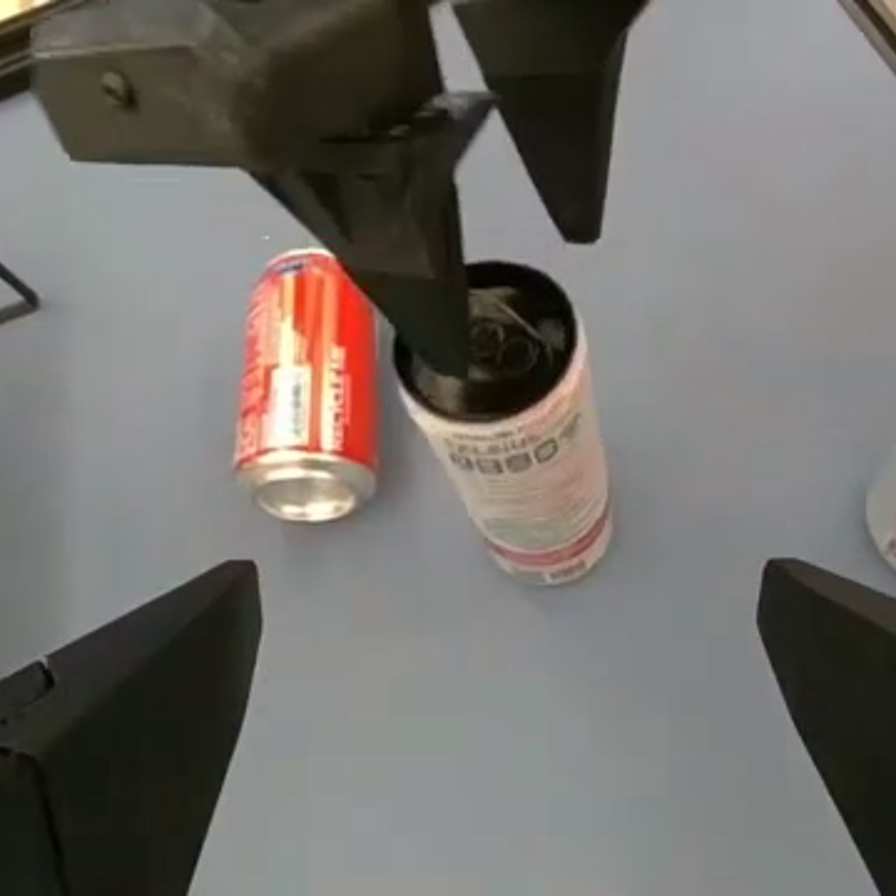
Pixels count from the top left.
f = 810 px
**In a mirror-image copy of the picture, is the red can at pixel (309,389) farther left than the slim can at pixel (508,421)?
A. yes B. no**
B

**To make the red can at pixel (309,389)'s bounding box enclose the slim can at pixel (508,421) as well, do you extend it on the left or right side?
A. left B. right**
B

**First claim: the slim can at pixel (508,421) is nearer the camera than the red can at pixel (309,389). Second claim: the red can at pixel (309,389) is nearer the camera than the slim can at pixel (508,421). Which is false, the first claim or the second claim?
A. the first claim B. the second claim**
B

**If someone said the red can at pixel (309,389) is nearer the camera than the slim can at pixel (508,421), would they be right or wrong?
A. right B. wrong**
B

